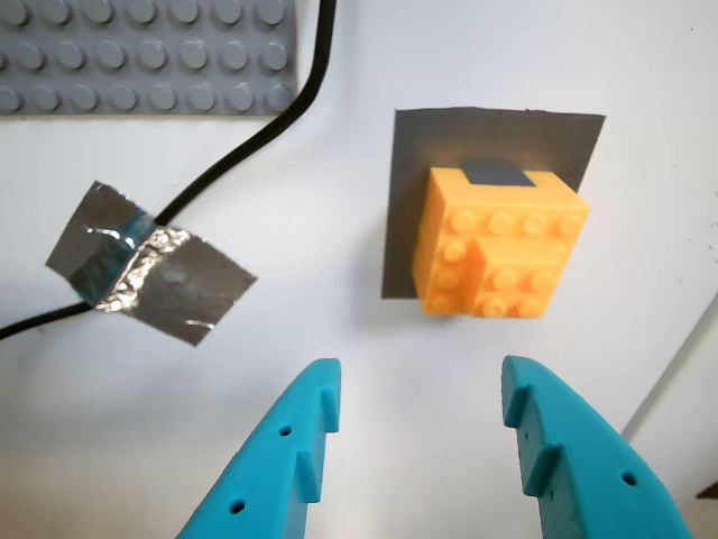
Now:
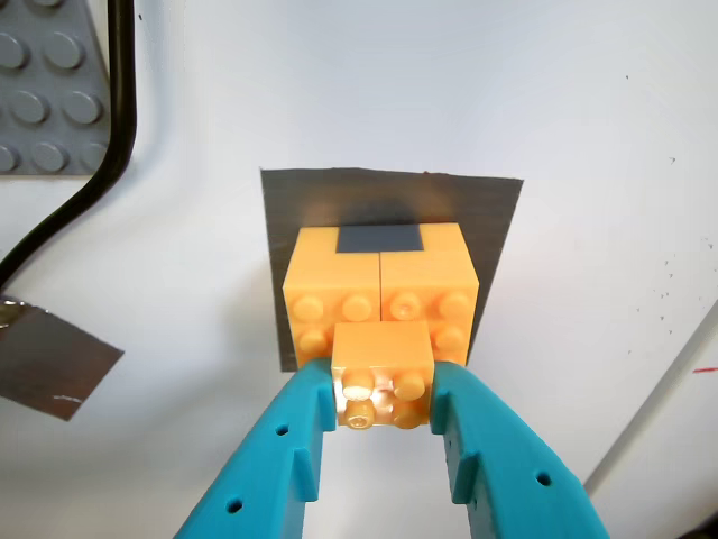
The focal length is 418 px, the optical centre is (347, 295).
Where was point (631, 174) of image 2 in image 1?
[690, 114]
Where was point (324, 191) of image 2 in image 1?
[443, 129]
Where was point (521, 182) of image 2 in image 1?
[603, 118]
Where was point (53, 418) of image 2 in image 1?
[183, 343]
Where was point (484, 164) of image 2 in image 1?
[575, 104]
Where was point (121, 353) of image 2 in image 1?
[255, 279]
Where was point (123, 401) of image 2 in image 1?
[246, 326]
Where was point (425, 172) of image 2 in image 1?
[527, 110]
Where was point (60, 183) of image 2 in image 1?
[238, 124]
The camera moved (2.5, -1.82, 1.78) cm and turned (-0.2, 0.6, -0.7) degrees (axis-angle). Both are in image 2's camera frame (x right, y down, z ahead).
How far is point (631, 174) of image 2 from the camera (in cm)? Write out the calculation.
Match in image 1: (690, 114)
Lens distortion: small
With the camera's turn undone = (690, 114) rotated by (0.2, -0.6, 0.7) degrees = (685, 118)
Parallax in y = 118 − 174 = -56 px
Pixels from centre = 118 − 295 = -177 px
Depth = (focal length × move down − pixels from centre × move ahead) / parallax = (418 × (-1.82) − (-177) × 1.78) / (-56) = (-760.76 − (-315.06)) / (-56) = -445.7 / (-56) = 8.0 cm
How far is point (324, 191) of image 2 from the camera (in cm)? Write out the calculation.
Match in image 1: (443, 129)
Lens distortion: small
With the camera's turn undone = (443, 129) rotated by (0.2, -0.6, 0.7) degrees = (441, 129)
Parallax in x = 441 − 324 = 117 px
Pixels from centre = 441 − 347 = 94 px
Depth = (focal length × move right − pixels from centre × move ahead) / parallax = (418 × 2.5 − 94 × 1.78) / 117 = (1045 − 167.32) / 117 = 877.68 / 117 = 7.5 cm
